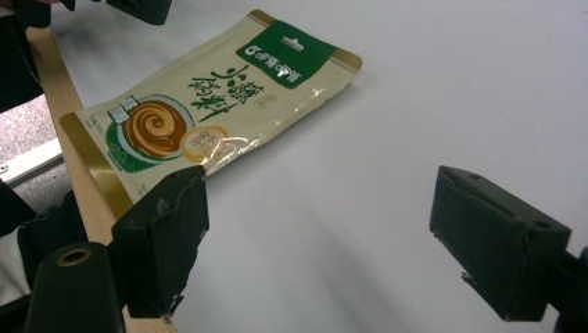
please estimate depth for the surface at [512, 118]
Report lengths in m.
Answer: 0.19 m.
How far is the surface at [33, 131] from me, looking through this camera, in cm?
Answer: 122 cm.
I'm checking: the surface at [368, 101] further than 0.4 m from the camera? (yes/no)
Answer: No.
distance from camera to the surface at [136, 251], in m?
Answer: 0.06 m.
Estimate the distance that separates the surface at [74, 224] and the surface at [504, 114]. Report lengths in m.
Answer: 0.36 m.
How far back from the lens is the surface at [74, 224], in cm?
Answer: 28 cm.
